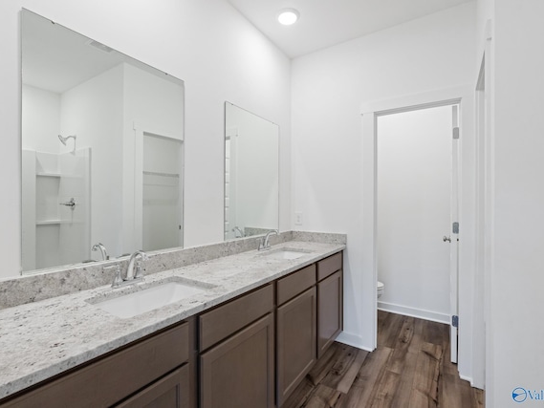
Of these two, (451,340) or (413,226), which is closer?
(451,340)

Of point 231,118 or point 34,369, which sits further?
point 231,118

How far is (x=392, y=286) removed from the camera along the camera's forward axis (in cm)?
327

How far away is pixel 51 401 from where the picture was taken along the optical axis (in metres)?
0.68

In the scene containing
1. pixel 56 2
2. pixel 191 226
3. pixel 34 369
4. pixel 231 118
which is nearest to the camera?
pixel 34 369

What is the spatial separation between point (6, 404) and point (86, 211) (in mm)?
836

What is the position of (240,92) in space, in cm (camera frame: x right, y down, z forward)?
(-26, -90, 223)

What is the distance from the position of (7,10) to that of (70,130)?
46 centimetres

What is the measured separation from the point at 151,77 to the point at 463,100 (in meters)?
2.18

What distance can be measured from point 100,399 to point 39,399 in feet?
0.54

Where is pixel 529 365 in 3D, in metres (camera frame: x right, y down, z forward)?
(0.94, 0.59, 1.04)

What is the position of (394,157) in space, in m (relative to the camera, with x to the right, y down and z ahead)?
(1.42, -0.55, 3.27)

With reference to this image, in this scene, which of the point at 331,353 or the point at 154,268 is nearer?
the point at 154,268

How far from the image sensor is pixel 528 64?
1.07 meters

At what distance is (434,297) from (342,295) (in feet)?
3.88

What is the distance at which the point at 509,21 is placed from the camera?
1.10 m

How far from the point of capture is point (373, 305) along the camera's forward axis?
2.47 metres

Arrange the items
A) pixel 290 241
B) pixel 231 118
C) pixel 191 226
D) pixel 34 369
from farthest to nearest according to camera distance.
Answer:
pixel 290 241 → pixel 231 118 → pixel 191 226 → pixel 34 369

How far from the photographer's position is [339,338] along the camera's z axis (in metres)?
2.60

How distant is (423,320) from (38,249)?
3388 millimetres

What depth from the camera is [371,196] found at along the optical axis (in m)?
2.45

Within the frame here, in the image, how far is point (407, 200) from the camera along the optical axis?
3.19m

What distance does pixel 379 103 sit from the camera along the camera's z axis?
243cm
